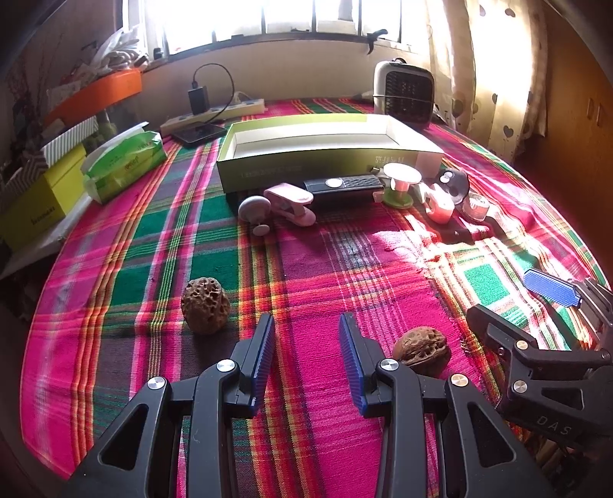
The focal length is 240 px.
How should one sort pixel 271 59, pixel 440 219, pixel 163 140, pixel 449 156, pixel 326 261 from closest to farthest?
pixel 326 261, pixel 440 219, pixel 449 156, pixel 163 140, pixel 271 59

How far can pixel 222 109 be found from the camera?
43.4 centimetres

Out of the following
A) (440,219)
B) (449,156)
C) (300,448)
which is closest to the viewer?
(300,448)

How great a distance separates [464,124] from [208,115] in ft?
2.100

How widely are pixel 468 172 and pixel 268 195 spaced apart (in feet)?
0.922

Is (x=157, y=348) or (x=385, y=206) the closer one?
(x=157, y=348)

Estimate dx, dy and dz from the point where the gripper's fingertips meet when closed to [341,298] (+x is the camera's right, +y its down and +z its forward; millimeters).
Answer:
(21, -12, 9)

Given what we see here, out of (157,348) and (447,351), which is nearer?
(447,351)

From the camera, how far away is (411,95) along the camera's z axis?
0.320 metres

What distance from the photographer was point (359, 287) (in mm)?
144

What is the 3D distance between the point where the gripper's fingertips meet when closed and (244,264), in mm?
61

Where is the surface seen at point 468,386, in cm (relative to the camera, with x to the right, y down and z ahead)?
(5.6, 4.4, 5.9)

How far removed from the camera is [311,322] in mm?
130

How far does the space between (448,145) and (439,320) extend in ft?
1.207

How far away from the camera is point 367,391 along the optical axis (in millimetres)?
69

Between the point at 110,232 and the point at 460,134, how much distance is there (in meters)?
0.675

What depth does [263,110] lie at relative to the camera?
0.452 meters

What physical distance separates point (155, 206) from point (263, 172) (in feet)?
0.424

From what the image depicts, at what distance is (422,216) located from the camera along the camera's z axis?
0.193m

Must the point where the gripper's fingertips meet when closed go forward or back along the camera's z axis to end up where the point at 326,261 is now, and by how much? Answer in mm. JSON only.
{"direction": "forward", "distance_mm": 29}

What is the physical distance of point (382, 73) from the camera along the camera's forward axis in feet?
0.988

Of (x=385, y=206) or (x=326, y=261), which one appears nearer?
(x=326, y=261)

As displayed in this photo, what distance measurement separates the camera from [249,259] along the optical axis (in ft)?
0.534

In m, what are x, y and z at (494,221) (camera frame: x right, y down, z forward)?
(0.198, -0.041, 0.187)

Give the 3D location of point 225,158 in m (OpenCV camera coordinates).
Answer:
(-0.087, -0.109, 0.226)

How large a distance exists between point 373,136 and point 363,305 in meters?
0.296

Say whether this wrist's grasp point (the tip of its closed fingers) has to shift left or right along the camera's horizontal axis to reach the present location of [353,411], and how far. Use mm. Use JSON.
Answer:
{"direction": "right", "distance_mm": 23}
